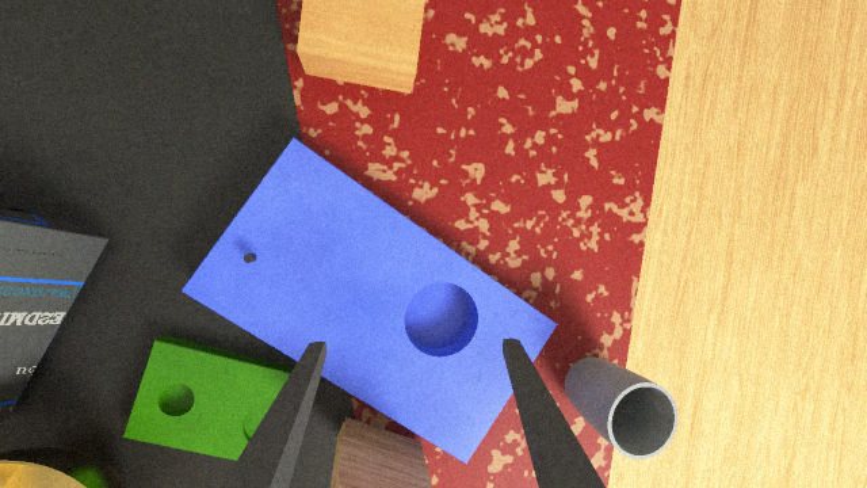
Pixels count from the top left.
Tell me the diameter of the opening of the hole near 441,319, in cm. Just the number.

4.0

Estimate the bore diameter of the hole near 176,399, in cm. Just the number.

1.7

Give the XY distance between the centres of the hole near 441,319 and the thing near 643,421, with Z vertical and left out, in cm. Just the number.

10.8

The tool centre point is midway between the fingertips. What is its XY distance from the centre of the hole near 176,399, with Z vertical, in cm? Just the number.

11.9

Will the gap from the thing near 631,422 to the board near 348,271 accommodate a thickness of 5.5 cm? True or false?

False

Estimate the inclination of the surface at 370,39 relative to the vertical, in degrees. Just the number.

90

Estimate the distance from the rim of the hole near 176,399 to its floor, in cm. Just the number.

0.7

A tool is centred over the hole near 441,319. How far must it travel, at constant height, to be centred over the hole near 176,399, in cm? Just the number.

13.8

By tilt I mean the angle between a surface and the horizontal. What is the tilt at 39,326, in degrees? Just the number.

65

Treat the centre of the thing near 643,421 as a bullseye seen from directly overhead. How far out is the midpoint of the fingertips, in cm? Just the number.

13.3

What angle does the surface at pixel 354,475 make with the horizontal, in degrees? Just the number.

90

